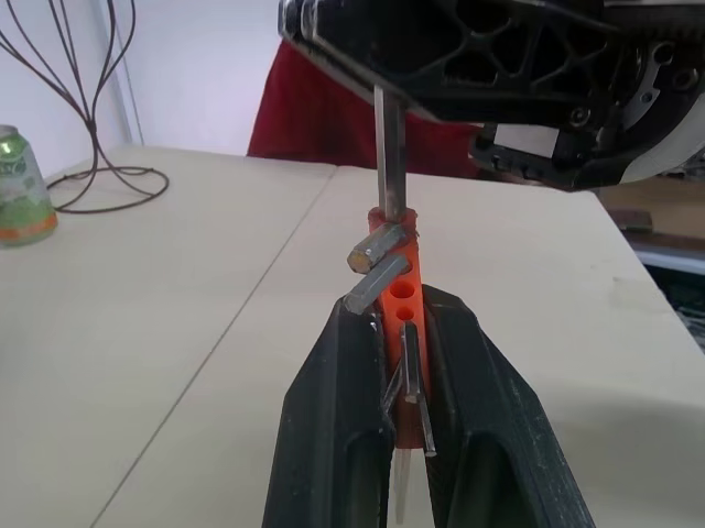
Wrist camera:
<question>11 centimetres: is the hex key holder farther than that from the camera? (Y/N)</question>
<answer>N.</answer>
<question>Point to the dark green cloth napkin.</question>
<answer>No dark green cloth napkin in view.</answer>
